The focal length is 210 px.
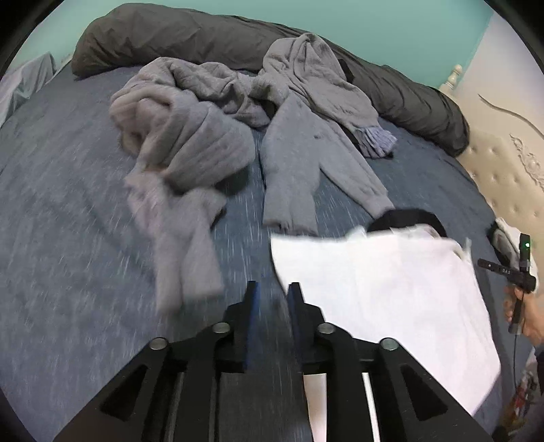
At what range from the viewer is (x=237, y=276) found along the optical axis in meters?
0.17

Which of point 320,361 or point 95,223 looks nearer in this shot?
point 320,361

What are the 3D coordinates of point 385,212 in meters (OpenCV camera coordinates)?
(0.146, -0.024, 0.243)

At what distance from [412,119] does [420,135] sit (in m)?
0.13

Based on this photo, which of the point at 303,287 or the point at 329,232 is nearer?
the point at 303,287

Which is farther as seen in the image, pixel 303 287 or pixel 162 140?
pixel 303 287

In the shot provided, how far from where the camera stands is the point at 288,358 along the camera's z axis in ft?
0.46

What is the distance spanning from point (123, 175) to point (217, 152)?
12.8 centimetres

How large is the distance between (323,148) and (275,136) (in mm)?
129

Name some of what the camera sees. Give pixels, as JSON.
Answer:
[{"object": "cream tufted headboard", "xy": [503, 177]}, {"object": "white shirt", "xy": [390, 289]}, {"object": "teal wall", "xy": [374, 20]}, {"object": "blue bedsheet", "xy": [68, 238]}, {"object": "bed", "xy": [68, 203]}, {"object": "dark duvet", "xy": [190, 37]}]

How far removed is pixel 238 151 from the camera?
0.561 feet

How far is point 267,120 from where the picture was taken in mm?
294

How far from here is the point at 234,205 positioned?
0.21 m

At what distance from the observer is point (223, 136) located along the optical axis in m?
0.15

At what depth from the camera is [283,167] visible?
23.3cm

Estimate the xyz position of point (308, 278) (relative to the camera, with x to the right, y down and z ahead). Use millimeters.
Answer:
(31, 41, 178)

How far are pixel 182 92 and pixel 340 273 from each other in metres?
0.21

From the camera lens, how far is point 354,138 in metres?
0.41
